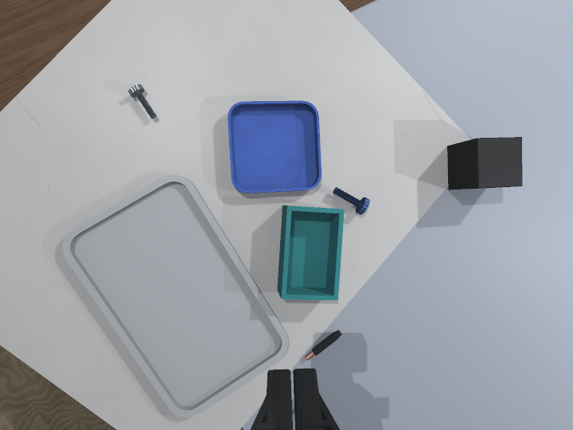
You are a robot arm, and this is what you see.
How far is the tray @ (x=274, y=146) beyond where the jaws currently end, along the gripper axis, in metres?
0.264 m.
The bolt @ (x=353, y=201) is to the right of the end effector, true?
Yes.
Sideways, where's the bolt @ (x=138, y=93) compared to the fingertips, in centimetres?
14.3 cm left.
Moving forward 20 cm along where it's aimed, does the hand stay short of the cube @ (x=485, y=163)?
Yes.
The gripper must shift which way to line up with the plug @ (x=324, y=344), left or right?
Right.
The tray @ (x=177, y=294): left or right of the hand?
Left.
